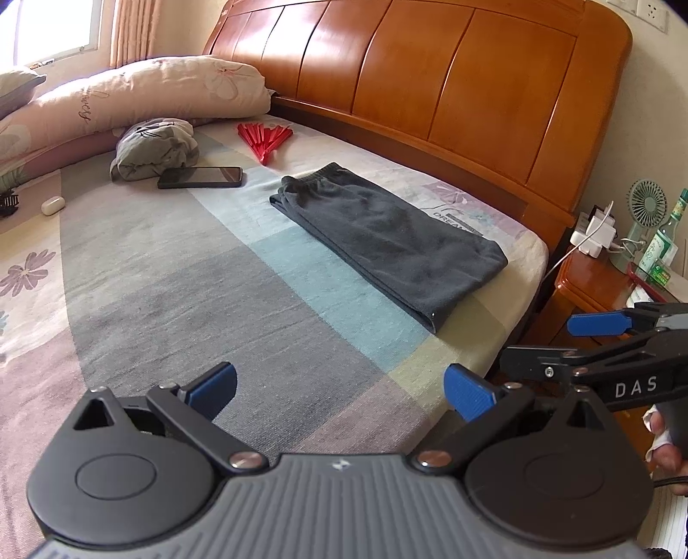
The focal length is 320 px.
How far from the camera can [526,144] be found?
524mm

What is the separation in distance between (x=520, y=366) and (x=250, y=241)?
0.347 metres

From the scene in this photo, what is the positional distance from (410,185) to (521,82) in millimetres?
348

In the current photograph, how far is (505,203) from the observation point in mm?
604

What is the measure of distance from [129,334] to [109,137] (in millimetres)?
685

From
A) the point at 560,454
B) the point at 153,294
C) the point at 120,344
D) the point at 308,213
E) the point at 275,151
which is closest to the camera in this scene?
the point at 560,454

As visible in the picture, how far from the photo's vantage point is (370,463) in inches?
2.39

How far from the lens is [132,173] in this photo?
0.496 m

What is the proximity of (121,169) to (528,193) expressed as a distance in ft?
2.647

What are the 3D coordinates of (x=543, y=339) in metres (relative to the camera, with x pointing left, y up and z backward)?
(-0.358, -0.086, -0.479)

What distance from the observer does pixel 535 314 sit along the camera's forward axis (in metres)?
0.508

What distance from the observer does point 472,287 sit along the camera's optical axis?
0.356 m

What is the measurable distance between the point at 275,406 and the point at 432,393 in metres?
0.142

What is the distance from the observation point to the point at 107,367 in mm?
232

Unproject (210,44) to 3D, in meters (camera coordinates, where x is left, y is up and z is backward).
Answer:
(0.674, 1.282, -1.197)

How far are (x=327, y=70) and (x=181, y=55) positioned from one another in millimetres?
1801

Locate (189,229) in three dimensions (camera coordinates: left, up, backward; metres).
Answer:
(0.210, 0.085, -0.407)

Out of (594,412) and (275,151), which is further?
(275,151)

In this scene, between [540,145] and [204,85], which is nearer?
[540,145]

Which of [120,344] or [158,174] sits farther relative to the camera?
[158,174]

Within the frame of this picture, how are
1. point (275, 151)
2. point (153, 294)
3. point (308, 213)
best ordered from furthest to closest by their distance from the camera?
1. point (275, 151)
2. point (308, 213)
3. point (153, 294)

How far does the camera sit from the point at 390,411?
25.9 cm

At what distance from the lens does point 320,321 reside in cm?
32.2
